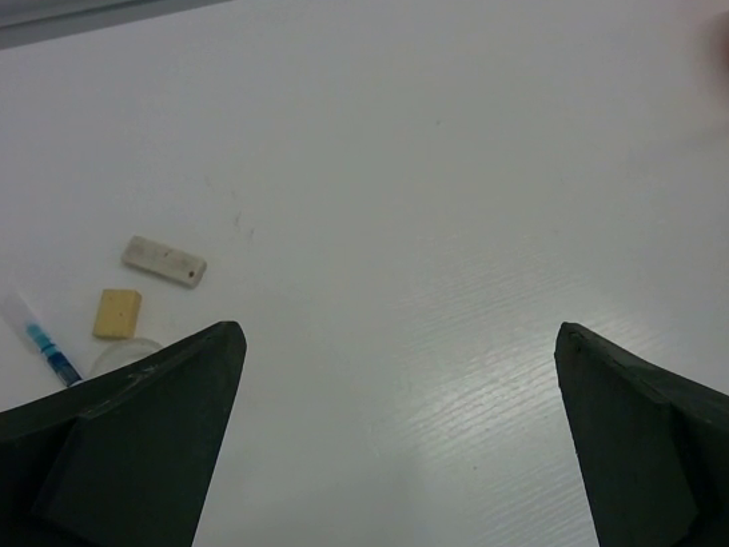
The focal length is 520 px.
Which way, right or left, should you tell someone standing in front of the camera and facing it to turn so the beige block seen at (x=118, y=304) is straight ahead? right
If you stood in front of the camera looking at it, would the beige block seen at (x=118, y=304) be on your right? yes
